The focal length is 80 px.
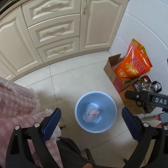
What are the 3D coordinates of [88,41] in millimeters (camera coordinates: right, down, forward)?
(36, -431, 734)

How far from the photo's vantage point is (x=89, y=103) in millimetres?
645

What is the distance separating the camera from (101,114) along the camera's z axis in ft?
2.02

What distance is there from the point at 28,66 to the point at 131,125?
0.93 m

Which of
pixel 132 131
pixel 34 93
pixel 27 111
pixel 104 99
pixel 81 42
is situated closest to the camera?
pixel 132 131

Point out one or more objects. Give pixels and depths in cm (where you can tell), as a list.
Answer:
- orange bag [133,64]: 55.1 cm
- pink checked cloth [6,103]
- light blue bin [80,107]

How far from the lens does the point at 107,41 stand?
2.610 ft

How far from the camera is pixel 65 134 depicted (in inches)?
22.66

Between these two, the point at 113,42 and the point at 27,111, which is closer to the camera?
the point at 27,111

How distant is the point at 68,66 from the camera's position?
85.1cm

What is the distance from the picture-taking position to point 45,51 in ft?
2.10

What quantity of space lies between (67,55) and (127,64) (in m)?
0.61

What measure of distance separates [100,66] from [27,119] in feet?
2.79

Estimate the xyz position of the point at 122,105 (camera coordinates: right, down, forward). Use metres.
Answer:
(0.383, 0.210, 0.704)

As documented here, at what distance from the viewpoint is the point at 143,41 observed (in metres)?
0.44

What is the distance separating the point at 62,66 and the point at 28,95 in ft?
2.11

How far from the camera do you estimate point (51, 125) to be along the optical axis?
7.8 cm

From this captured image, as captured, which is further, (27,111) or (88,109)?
(88,109)
